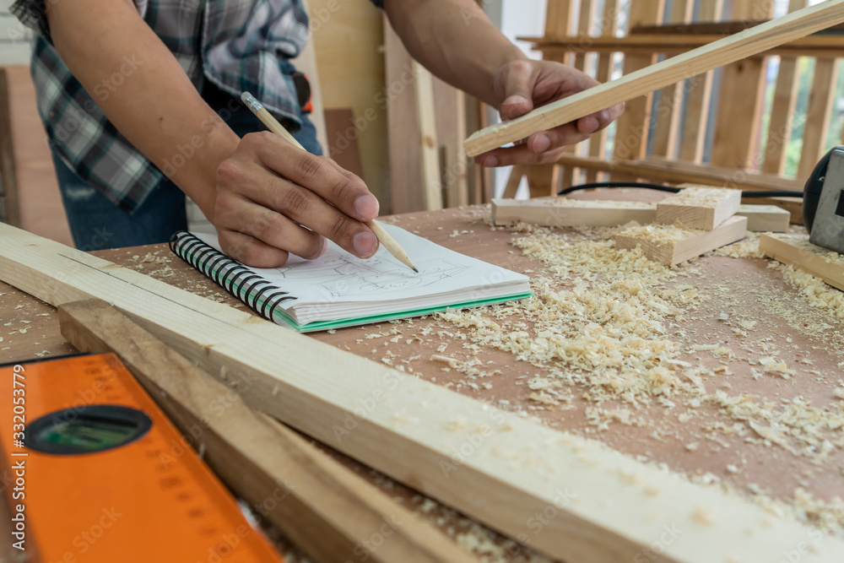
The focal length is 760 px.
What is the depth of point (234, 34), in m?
0.73
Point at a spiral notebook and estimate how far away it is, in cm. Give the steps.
Position in the image: (354, 283)
Edges: (172, 250), (529, 288)
Apparent size = sqrt((529 - 172)**2 + (288 - 250)**2) = 359 px
Physical size ~ 23.0 cm
Distance from the camera = focal length * physical size / apparent size = 760 * 23.0 / 359 = 48.7 cm
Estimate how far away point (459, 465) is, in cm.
31.0
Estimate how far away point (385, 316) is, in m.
0.46
